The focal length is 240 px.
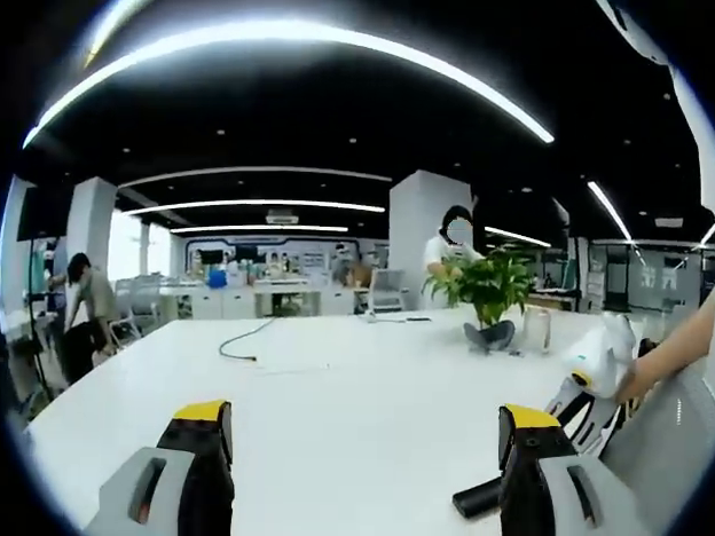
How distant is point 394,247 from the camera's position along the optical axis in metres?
3.829

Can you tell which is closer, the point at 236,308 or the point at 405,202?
the point at 236,308

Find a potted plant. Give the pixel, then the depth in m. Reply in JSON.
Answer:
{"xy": [488, 289], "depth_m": 0.676}

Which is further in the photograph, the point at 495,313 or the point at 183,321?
the point at 183,321

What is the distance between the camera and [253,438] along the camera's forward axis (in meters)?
0.261

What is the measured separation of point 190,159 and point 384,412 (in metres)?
3.856

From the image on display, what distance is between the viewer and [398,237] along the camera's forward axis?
3775mm

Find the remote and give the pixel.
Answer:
(477, 498)

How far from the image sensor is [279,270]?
472.8 cm

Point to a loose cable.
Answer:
(251,359)

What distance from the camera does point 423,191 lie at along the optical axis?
326.3 centimetres

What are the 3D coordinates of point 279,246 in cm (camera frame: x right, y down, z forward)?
(-164.2, -45.9, 489.6)

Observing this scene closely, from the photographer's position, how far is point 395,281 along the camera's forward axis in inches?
119.74

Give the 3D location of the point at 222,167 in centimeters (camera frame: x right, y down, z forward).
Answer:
(-210.6, -160.1, 314.4)

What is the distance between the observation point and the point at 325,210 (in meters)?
4.922

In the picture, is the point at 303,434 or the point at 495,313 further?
the point at 495,313

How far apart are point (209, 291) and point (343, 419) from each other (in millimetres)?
2587

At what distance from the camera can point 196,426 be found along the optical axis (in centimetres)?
6.5

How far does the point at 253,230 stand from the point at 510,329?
16.850 ft

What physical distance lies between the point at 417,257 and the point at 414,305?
0.668 metres
